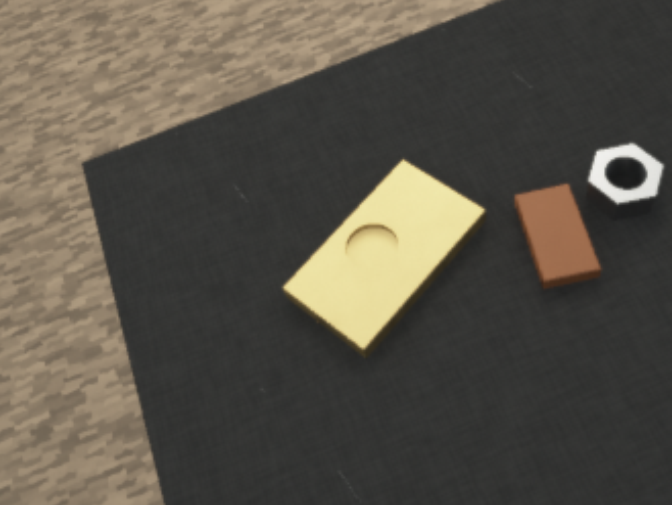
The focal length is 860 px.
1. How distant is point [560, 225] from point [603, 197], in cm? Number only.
3.1
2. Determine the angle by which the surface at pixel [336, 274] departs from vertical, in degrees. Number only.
90
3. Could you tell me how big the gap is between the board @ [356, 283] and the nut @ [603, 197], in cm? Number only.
6.3
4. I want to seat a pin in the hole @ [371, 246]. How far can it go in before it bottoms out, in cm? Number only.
0.5
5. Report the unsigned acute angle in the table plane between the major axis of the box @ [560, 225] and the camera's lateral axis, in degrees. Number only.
81
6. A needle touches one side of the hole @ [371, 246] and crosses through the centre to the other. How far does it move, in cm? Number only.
3.2
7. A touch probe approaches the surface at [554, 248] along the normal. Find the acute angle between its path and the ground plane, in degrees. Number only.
90
